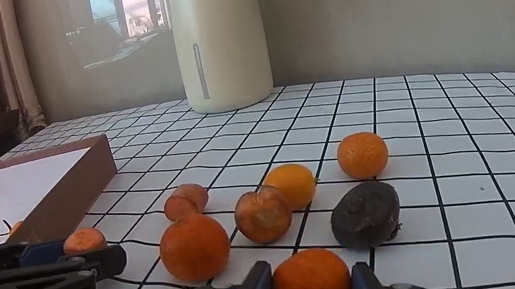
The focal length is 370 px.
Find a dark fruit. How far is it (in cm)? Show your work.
Position in the image: (366, 214)
Edge pixels: (331, 217), (398, 211)
Size in the image = √((398 − 331)² + (217 − 211)²) = 67 px
Actual size ≈ 4.0 cm
Depth = focal length × actual size ÷ size in the image = 370 × 4.0 ÷ 67 = 22.1 cm
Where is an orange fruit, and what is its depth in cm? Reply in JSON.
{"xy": [311, 286], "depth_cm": 12.7}
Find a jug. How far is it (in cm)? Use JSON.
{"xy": [216, 21], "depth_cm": 45.1}
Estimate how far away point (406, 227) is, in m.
0.23
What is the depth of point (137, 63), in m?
0.64
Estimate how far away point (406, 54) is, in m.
0.56
